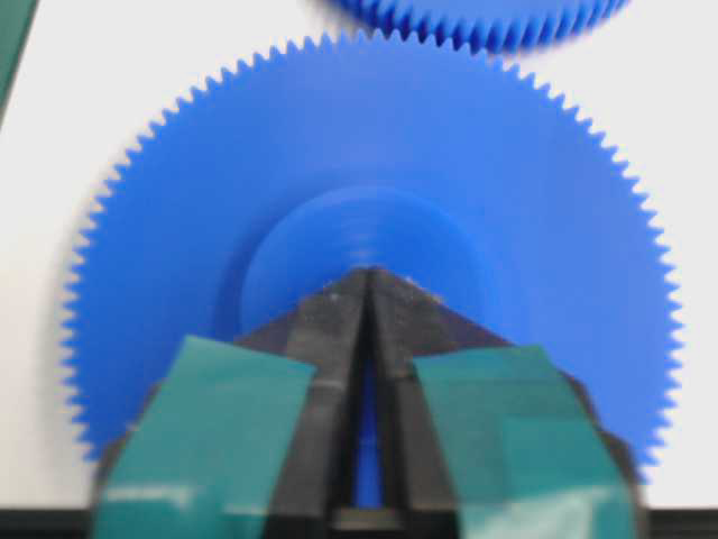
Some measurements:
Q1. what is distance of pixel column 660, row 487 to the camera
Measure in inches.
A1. 6.6

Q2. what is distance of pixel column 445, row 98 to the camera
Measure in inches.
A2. 6.8

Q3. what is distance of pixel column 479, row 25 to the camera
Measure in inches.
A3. 7.1

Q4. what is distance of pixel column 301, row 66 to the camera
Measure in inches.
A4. 6.8

